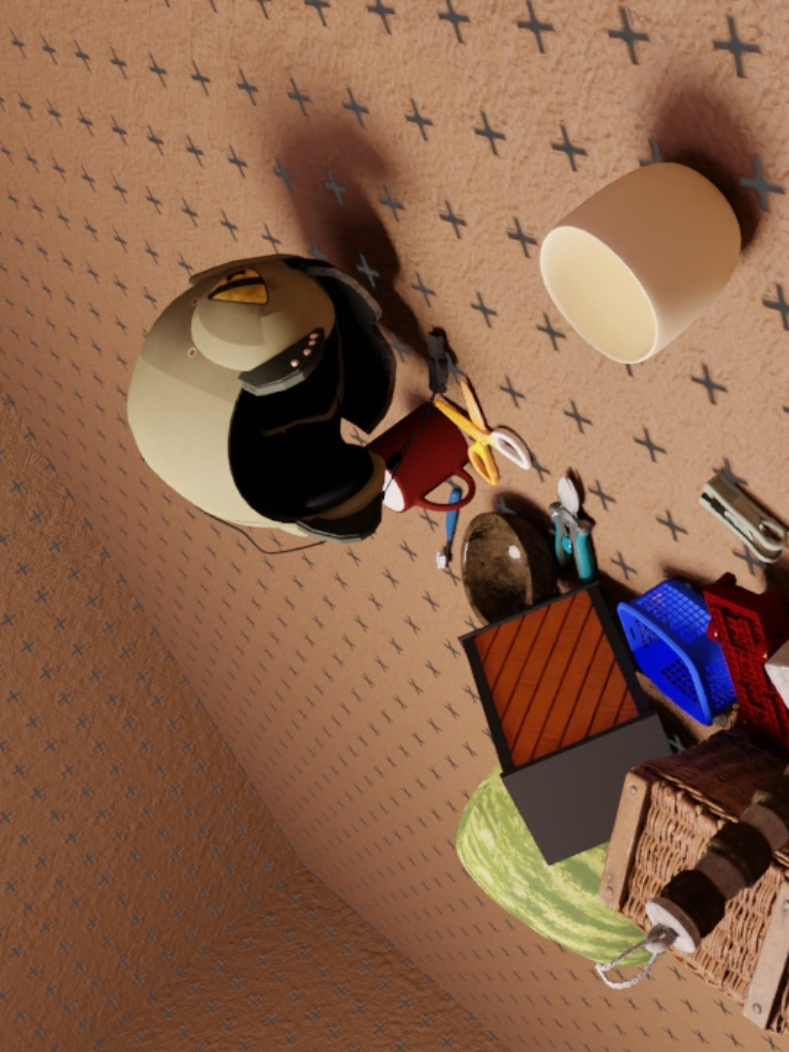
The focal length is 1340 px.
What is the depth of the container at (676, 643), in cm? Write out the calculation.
Edge pixels: (656, 584), (708, 726)
True size across the view ≈ 12.6 cm
Apparent size = √((708 - 656)² + (726 - 584)²) = 151 px
Depth = focal length · true size / apparent size = 1340 · 12.6 / 151 = 111.8 cm
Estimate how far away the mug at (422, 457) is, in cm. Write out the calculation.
Edge pixels: (423, 403), (423, 509)
True size across the view ≈ 10.2 cm
Apparent size = 509 - 403 = 106 px
Depth = focal length · true size / apparent size = 1340 · 10.2 / 106 = 128.9 cm
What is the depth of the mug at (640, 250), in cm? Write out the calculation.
Edge pixels: (568, 324), (720, 189)
True size across the view ≈ 12.4 cm
Apparent size = √((720 - 568)² + (324 - 189)²) = 203 px
Depth = focal length · true size / apparent size = 1340 · 12.4 / 203 = 81.9 cm
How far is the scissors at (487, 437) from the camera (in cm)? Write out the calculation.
Edge pixels: (457, 378), (532, 465)
True size across the view ≈ 10.6 cm
Apparent size = √((532 - 457)² + (465 - 378)²) = 115 px
Depth = focal length · true size / apparent size = 1340 · 10.6 / 115 = 123.5 cm
